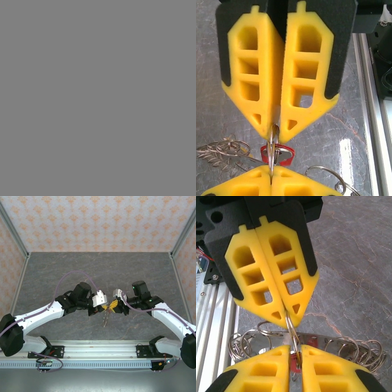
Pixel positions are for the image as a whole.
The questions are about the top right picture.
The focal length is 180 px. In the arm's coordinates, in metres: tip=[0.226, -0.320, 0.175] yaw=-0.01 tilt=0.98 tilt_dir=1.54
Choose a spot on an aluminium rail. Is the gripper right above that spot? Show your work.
Aluminium rail: pixel (384, 136)
Where the gripper would land: (271, 174)
Gap right in the picture ≈ 0.177 m
Gap up in the picture ≈ 0.085 m
Picture right, in the arm's axes = (cos(yaw), sin(yaw)) = (cos(-0.01), sin(-0.01)) = (1.000, -0.010)
Picture up, in the arm's axes = (-sin(yaw), cos(yaw)) = (0.010, 1.000)
Move = gap right × picture right + gap up × picture up = 0.177 × (1.000, -0.010) + 0.085 × (0.010, 1.000) = (0.178, 0.083) m
New position = tip + move = (0.226, -0.320) + (0.178, 0.083) = (0.404, -0.237) m
Distance to move = √(0.178² + 0.083²) = 0.196 m
Lined up (within 0.02 m)? 0.196 ≥ 0.02, so no
